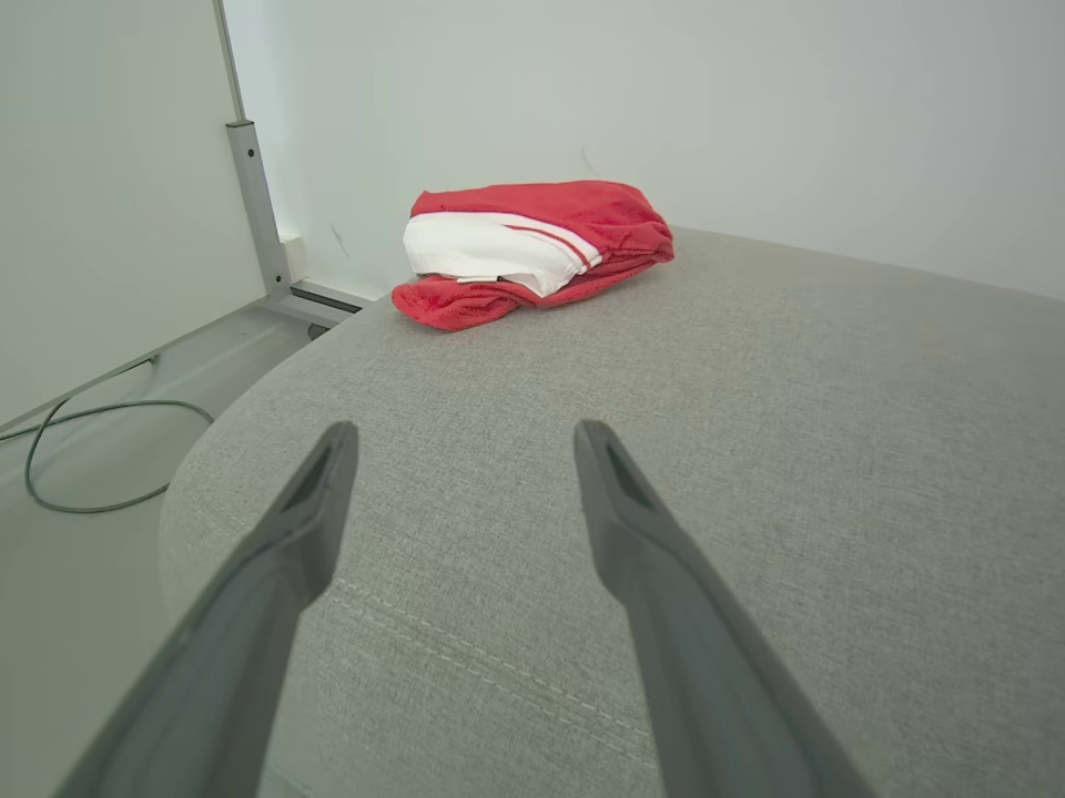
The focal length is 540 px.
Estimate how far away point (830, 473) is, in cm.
24.8
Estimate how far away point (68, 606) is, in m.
0.60
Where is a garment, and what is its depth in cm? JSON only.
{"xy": [549, 239], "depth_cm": 37.1}
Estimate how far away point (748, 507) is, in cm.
24.0
